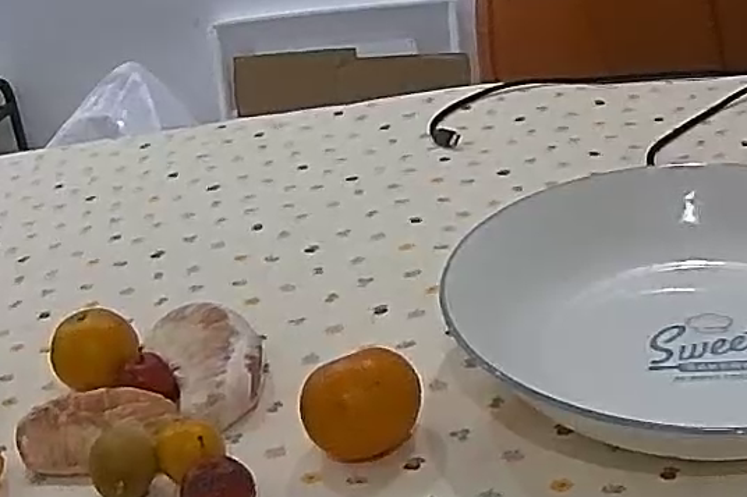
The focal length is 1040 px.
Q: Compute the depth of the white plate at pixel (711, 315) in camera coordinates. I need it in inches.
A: Roughly 16.4 in
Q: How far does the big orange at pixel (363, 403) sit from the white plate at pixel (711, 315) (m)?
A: Roughly 0.154 m
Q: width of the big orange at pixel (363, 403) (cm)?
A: Roughly 4.4 cm
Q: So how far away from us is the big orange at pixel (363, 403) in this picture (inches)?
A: Roughly 14.1 in
